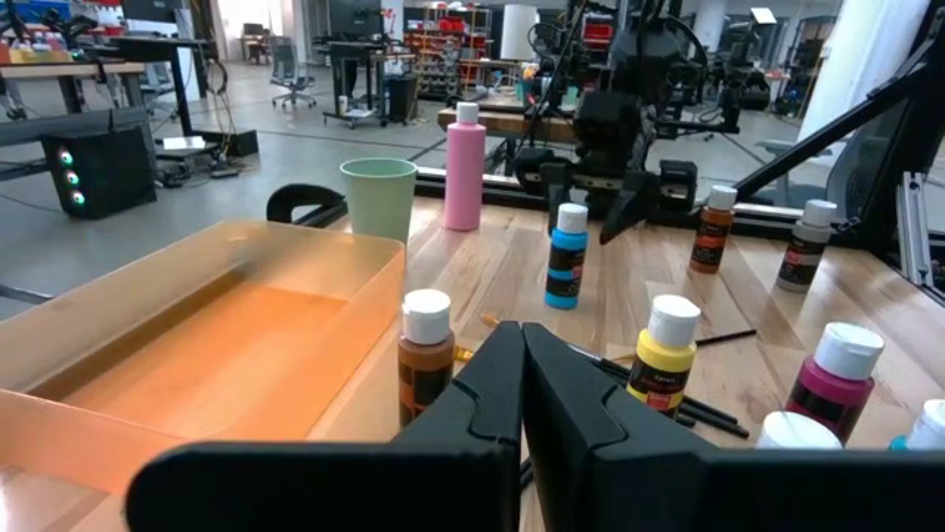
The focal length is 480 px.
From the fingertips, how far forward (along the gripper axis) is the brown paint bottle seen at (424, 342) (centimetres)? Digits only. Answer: 13.9
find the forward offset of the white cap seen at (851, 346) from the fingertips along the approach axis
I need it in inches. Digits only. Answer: 5.0
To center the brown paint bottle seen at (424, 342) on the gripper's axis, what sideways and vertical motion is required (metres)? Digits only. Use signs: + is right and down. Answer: (-0.039, 0.072)
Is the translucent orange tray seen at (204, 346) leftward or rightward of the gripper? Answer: left
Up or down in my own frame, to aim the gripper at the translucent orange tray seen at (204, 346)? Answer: down
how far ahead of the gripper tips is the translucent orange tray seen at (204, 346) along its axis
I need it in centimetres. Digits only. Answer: 21.9
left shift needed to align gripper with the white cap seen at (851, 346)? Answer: no
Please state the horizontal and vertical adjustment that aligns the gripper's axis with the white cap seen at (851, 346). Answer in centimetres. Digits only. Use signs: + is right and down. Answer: (18.8, 6.8)
